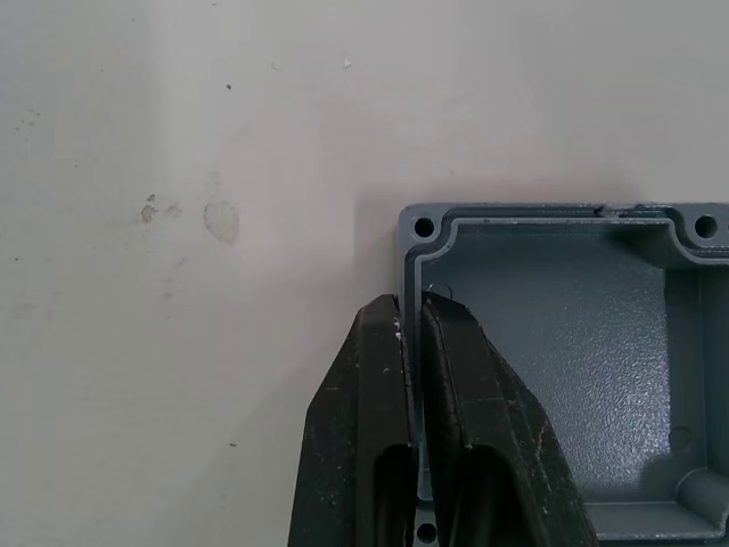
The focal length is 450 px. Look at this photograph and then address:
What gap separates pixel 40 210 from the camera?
0.103 m

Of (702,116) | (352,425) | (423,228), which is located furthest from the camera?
(702,116)

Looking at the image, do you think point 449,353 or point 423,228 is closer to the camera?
point 449,353

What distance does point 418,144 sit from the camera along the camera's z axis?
10.7 centimetres

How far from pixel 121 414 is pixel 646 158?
5.46 inches

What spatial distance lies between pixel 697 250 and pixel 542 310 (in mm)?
32

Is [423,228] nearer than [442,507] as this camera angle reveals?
No

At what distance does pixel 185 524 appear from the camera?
10.1 centimetres

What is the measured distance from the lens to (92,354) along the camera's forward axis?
102 millimetres

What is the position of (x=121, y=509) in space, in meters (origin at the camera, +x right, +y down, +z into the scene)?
(-0.055, 0.054, 0.100)

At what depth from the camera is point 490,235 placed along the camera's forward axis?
0.324ft

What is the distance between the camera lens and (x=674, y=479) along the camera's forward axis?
97mm

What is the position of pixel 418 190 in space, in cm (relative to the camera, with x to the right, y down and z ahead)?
(1.2, -1.9, 10.6)

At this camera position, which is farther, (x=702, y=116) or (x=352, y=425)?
(x=702, y=116)

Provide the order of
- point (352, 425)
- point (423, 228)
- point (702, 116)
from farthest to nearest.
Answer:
1. point (702, 116)
2. point (423, 228)
3. point (352, 425)

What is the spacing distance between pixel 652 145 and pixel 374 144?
2.71 inches

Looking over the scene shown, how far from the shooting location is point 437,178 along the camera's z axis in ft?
0.349

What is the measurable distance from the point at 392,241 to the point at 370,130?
27 mm

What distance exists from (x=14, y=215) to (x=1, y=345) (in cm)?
3.0

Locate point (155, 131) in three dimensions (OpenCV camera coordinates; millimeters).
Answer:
(-50, -33, 105)

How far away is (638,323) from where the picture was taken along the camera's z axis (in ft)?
0.323

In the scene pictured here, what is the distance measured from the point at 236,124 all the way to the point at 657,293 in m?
0.104

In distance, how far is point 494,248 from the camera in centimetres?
9.9
